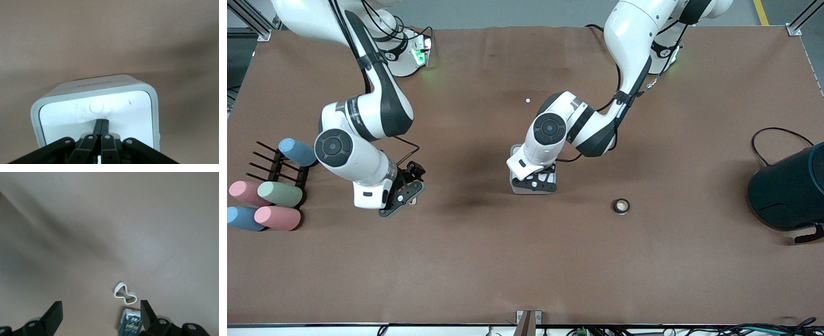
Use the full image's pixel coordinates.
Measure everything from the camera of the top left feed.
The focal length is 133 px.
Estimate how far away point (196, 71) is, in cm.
28.0
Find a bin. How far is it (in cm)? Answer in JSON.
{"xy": [96, 109], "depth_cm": 15.1}
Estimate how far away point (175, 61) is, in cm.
27.0
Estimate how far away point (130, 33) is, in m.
0.25
